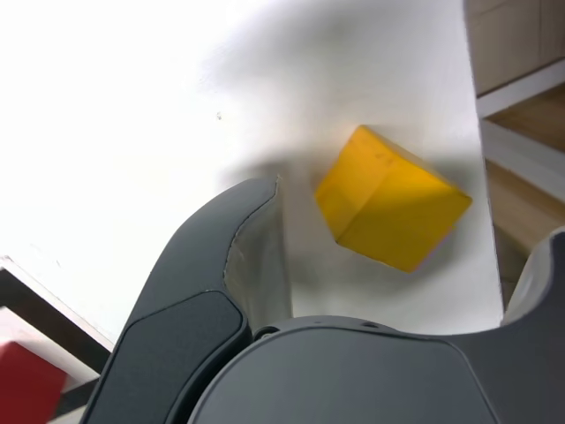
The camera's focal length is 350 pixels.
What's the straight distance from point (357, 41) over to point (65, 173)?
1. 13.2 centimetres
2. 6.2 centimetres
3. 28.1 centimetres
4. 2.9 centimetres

1. 13.2 centimetres

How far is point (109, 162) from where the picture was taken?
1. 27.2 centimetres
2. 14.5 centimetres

2. 14.5 centimetres

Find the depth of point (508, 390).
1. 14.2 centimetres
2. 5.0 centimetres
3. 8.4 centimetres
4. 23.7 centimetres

2. 5.0 centimetres

